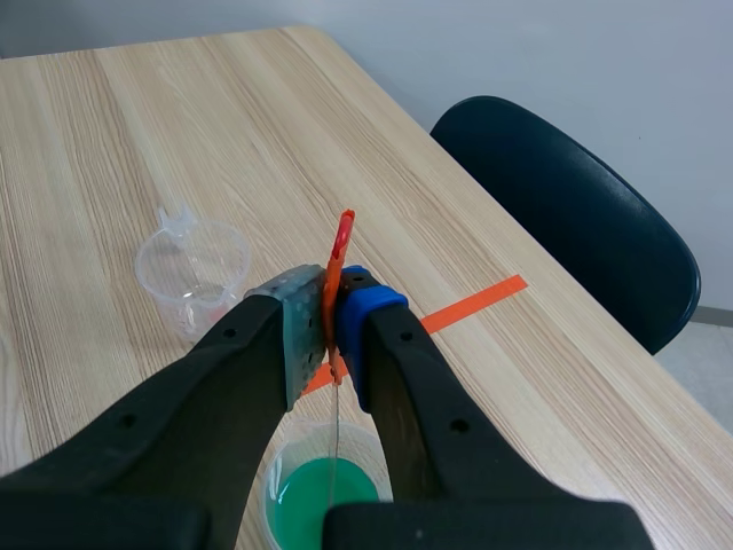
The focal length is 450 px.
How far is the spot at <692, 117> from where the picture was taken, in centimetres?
about 93.0 centimetres

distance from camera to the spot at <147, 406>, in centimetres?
about 6.6 centimetres

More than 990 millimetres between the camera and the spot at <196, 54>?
nope

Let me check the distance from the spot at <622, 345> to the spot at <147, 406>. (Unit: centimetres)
about 53.6 centimetres

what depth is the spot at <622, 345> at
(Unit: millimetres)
about 497 millimetres

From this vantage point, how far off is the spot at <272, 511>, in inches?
about 12.9 inches

